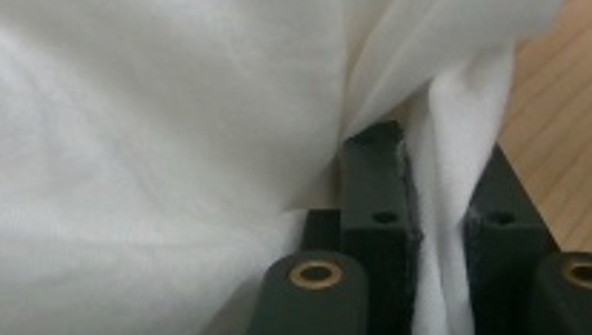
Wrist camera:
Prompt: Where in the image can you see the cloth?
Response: (184, 30)

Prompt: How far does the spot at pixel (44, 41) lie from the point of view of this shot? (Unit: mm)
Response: 127 mm

